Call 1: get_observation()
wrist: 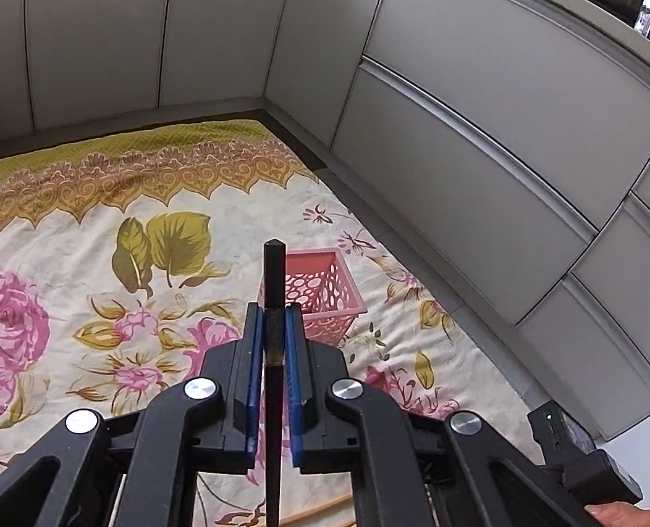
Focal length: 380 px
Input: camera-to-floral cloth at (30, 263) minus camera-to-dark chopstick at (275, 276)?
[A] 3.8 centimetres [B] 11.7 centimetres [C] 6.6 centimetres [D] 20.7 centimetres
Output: D
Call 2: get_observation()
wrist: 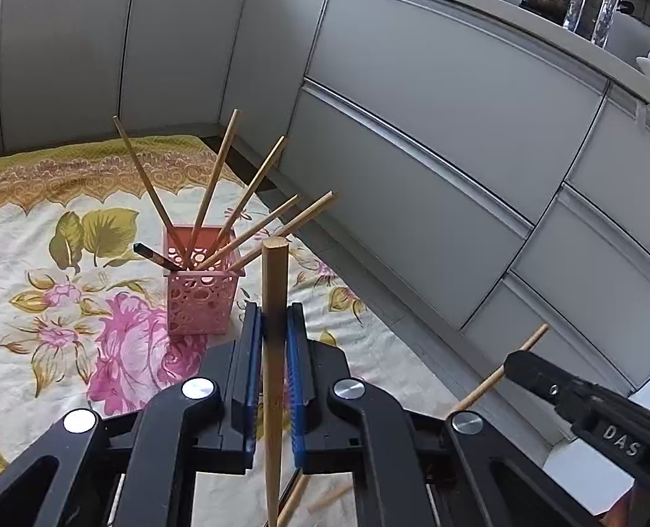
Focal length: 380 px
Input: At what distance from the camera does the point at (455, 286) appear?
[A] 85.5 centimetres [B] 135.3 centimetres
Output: A
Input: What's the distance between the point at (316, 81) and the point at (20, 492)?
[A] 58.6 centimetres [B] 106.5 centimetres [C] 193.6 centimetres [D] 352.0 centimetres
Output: B
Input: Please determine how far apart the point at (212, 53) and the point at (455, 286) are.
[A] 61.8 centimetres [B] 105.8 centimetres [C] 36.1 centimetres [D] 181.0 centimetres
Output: B
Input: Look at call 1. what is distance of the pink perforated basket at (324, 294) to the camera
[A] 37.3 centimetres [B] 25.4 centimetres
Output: A
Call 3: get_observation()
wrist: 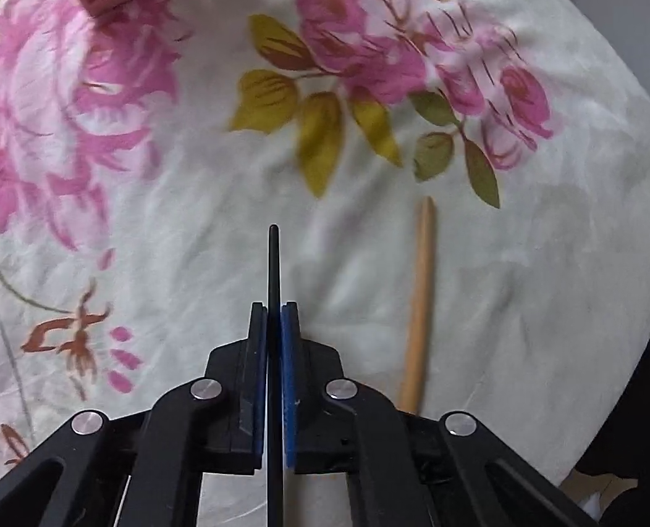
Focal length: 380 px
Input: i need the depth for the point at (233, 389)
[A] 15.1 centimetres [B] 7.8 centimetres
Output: B
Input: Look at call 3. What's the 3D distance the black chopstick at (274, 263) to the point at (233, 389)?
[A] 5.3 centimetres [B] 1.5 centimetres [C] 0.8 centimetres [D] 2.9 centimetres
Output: A
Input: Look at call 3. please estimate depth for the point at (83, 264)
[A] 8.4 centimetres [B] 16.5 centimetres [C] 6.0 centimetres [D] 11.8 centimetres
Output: D
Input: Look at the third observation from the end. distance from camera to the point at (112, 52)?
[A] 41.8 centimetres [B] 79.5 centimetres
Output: B
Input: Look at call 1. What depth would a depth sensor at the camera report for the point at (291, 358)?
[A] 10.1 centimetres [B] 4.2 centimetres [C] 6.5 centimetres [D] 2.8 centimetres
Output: A
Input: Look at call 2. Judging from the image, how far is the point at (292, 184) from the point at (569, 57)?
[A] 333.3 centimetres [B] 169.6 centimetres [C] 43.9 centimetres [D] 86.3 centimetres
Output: D
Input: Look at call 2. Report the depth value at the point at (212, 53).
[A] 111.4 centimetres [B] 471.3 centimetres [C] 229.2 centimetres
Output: A
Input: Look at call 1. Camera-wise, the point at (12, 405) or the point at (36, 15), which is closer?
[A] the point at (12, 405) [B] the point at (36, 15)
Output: A
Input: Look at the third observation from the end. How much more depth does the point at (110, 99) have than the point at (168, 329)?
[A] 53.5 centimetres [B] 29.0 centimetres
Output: A
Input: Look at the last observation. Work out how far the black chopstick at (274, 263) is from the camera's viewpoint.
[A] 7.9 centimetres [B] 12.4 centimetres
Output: B
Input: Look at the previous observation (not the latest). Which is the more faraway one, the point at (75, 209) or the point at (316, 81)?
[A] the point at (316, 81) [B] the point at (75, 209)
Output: A
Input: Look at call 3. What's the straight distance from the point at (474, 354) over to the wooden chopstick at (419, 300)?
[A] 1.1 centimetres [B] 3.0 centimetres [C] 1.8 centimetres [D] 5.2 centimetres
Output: B
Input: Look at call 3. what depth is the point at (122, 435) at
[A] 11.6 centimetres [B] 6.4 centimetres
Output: B
